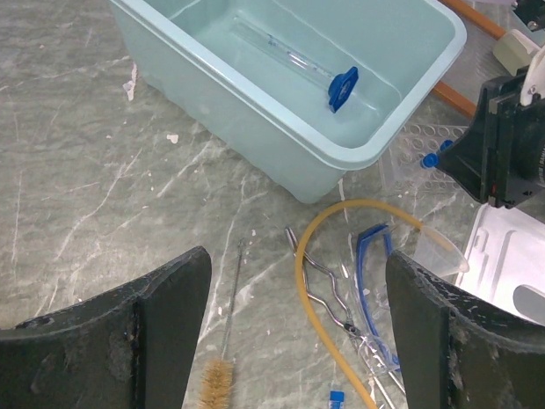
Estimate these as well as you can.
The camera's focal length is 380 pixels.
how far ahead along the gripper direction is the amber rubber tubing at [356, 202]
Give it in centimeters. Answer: I'd say 19.1 cm.
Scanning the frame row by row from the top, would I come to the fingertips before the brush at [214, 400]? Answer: Yep.
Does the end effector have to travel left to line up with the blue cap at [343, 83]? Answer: Nope.
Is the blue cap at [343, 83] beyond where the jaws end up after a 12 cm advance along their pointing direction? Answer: Yep.
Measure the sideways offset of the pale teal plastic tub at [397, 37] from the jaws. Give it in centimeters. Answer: Maybe 9.1 cm right.
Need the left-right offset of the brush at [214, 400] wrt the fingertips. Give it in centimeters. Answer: 7.4 cm left, more or less.
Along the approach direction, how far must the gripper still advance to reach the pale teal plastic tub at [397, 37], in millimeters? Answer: 308 mm or so.
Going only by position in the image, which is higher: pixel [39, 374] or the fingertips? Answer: The fingertips are higher in the image.
